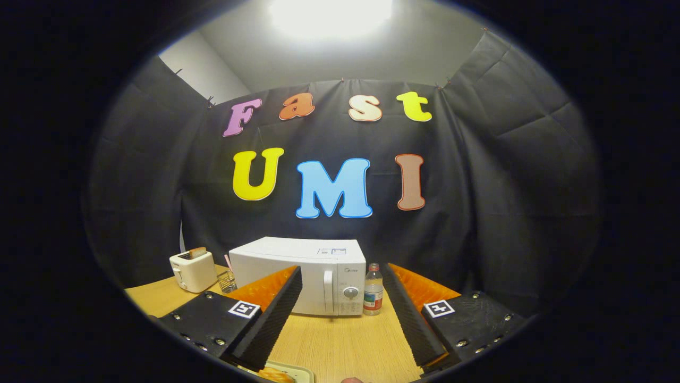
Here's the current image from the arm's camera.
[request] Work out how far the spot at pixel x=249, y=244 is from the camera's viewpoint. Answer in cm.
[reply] Approx. 50.9 cm.
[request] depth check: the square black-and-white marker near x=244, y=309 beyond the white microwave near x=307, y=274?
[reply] No.
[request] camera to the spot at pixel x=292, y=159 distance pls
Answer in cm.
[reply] Approx. 82.9 cm.
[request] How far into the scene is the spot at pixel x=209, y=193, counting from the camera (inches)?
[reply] Approx. 31.4 in.
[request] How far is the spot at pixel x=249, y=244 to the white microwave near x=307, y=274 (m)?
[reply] Approx. 0.251 m.
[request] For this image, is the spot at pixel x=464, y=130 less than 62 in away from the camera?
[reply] Yes.
